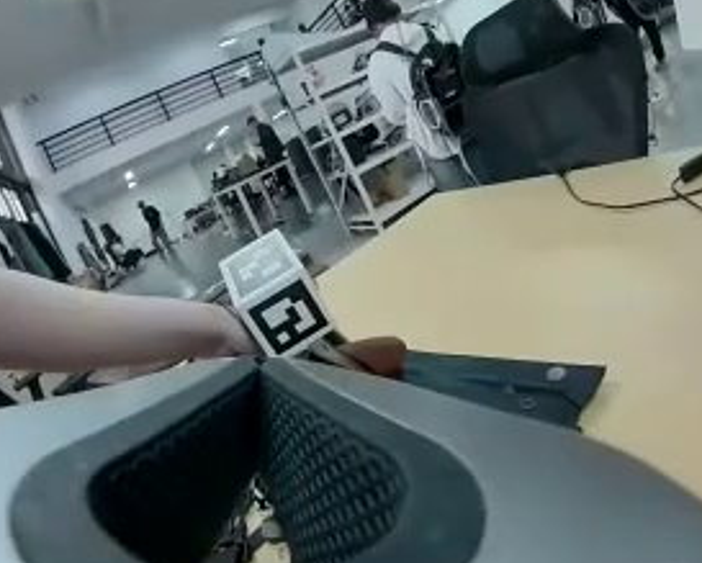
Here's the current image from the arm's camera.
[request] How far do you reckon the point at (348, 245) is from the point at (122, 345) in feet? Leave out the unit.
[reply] 11.6
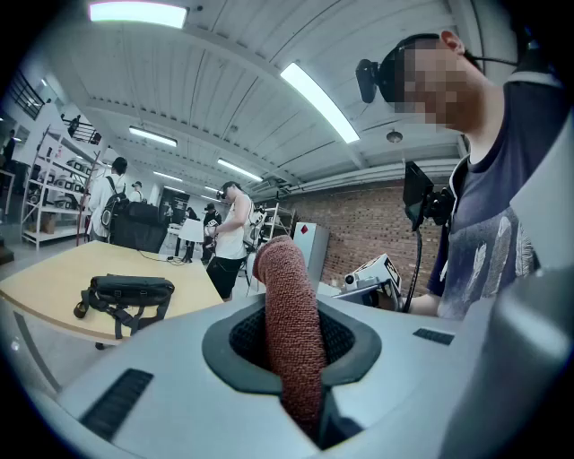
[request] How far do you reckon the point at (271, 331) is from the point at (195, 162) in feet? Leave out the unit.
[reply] 16.7
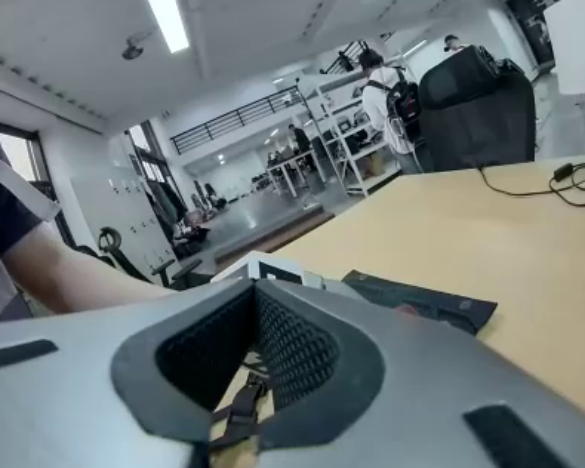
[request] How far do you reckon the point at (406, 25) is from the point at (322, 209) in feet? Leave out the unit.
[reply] 13.5
